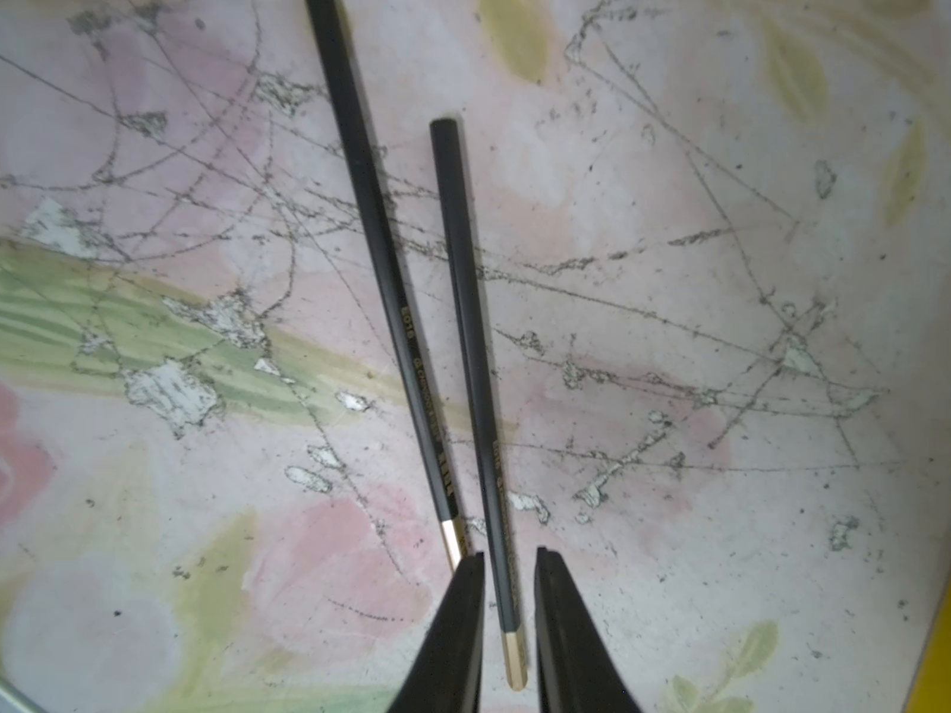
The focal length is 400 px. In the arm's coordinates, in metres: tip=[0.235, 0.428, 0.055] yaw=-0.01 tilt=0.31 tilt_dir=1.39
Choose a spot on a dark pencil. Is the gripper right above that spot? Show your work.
Dark pencil: pixel (370, 186)
Going straight down, the gripper lands at: (502, 500)
Offset right in the image ≈ -0.037 m
Offset up in the image ≈ 0.089 m
Image right, in the arm's axes = (cos(yaw), sin(yaw)) = (cos(-0.01), sin(-0.01)) = (1.000, -0.010)
Image up, in the arm's axes = (-sin(yaw), cos(yaw)) = (0.010, 1.000)
Move = offset right * image right + offset up * image up = -0.037 * (1.000, -0.010) + 0.089 * (0.010, 1.000) = (-0.036, 0.089) m
Target = tip + move = (0.235, 0.428) + (-0.036, 0.089) = (0.199, 0.517) m
Length of the move = sqrt((-0.036)^2 + 0.089^2) = 0.096 m
Lined up (within 0.02 m)? 0.096 >= 0.02, so no
